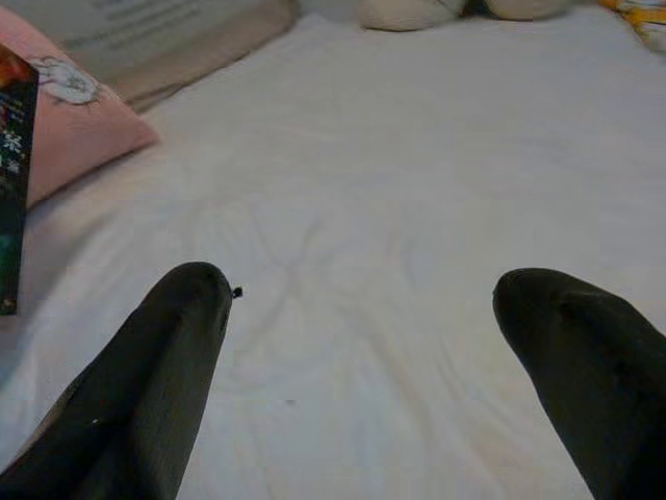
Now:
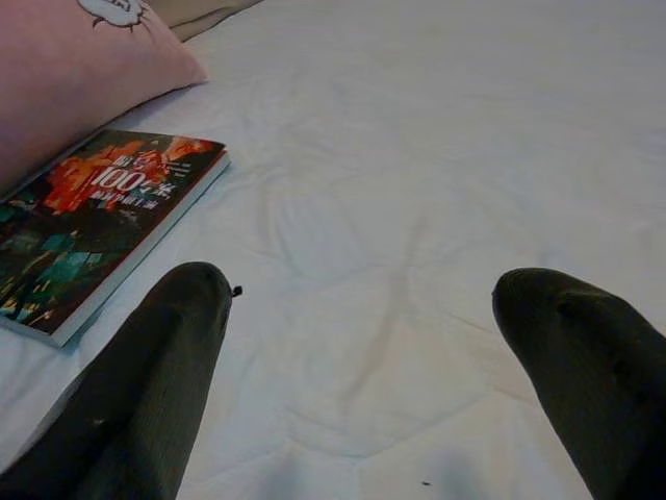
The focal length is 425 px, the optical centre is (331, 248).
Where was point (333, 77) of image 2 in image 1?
[261, 128]
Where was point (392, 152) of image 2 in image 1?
[295, 179]
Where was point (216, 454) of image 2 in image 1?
hidden
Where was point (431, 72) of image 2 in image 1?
[341, 117]
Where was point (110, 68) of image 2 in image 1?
[70, 136]
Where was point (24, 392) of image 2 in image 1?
out of view
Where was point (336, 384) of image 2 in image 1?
hidden
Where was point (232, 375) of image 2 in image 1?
hidden
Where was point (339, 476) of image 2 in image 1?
hidden
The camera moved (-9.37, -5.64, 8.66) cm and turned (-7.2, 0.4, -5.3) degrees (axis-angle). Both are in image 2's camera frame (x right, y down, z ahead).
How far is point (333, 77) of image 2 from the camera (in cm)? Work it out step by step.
Match in image 1: (261, 128)
Lens distortion: small
With the camera's turn undone = (261, 128) rotated by (7.2, -0.4, 5.3) degrees = (269, 61)
Disparity in x = 269 - 333 = -64 px
Pixels from centre = 269 - 331 = -62 px
Depth = (focal length * move right - pixels from centre * move ahead) / disparity = (425 * (-9.37) - (-62) * 8.66) / (-64) = (-3982.25 - (-536.92)) / (-64) = -3445.33 / (-64) = 53.8 cm
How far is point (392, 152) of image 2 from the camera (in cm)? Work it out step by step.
Match in image 1: (295, 179)
Lens distortion: small
With the camera's turn undone = (295, 179) rotated by (7.2, -0.4, 5.3) degrees = (300, 119)
Disparity in x = 300 - 392 = -92 px
Pixels from centre = 300 - 331 = -31 px
Depth = (focal length * move right - pixels from centre * move ahead) / disparity = (425 * (-9.37) - (-31) * 8.66) / (-92) = (-3982.25 - (-268.46)) / (-92) = -3713.79 / (-92) = 40.4 cm
